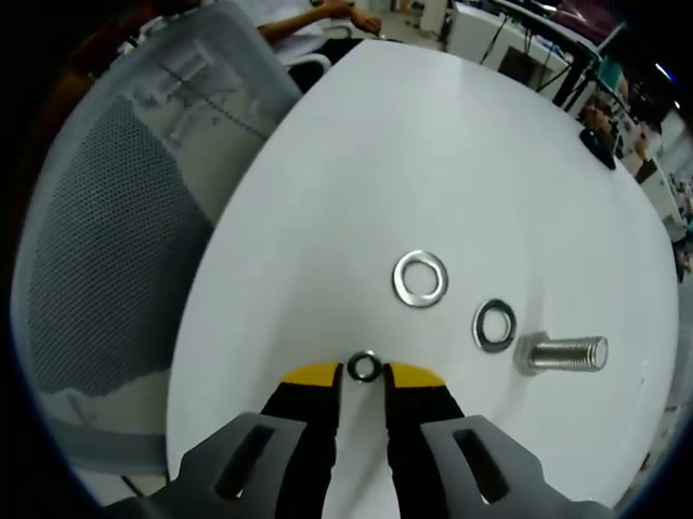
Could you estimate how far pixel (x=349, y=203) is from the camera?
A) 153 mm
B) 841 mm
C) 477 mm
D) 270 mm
A
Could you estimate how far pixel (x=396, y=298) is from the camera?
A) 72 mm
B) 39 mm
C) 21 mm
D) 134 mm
D
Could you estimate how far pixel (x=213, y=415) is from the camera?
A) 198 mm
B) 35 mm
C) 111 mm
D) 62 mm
C
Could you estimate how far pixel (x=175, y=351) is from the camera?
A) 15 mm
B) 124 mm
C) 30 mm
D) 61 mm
B
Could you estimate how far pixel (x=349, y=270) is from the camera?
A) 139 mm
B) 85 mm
A
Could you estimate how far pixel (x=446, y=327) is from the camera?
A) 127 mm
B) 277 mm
A
